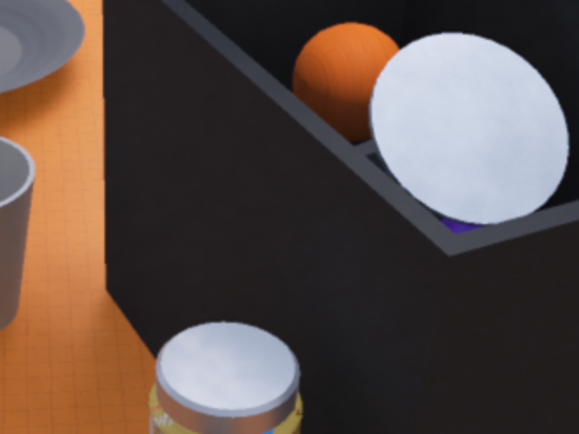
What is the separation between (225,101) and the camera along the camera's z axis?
0.55m

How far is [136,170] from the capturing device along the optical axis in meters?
0.66

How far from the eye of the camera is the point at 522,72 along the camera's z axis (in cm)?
62.3

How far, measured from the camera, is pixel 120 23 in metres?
0.63

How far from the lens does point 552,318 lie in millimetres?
470

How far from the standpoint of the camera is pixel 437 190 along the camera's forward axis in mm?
585

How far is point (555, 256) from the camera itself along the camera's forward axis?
45.1 centimetres

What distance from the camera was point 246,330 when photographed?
0.49 metres

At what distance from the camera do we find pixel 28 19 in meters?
1.04
